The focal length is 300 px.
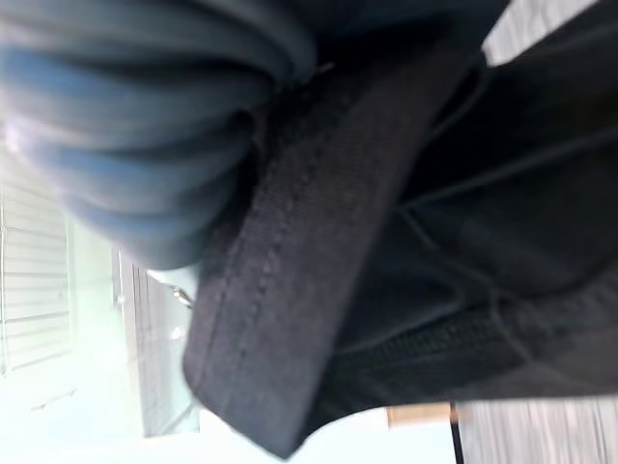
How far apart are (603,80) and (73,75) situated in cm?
19.5

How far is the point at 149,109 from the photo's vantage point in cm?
9.7

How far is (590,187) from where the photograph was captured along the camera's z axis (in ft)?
0.39

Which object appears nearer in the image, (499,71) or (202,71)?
(202,71)

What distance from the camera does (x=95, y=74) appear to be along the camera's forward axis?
0.09m

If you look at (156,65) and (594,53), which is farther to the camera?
(594,53)

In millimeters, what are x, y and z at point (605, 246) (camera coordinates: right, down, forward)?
(119, 0, 115)

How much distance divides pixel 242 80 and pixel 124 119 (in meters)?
0.04

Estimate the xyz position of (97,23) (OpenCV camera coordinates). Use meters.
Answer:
(-0.048, -0.054, 0.074)

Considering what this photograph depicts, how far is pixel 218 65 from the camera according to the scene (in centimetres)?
9.4

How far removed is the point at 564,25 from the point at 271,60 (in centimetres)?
14.9

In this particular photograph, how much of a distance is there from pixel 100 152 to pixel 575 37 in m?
0.20

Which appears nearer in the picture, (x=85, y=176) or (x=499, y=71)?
(x=85, y=176)

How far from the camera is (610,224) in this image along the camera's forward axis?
116mm

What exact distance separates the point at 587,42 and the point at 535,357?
5.45 inches

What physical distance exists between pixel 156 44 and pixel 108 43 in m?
0.01

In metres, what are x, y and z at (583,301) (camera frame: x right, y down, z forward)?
(0.112, 0.021, 0.117)

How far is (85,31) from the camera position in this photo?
7.5 cm

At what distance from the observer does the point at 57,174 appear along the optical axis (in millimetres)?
78

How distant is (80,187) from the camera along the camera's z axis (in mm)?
80

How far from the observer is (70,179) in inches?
3.10
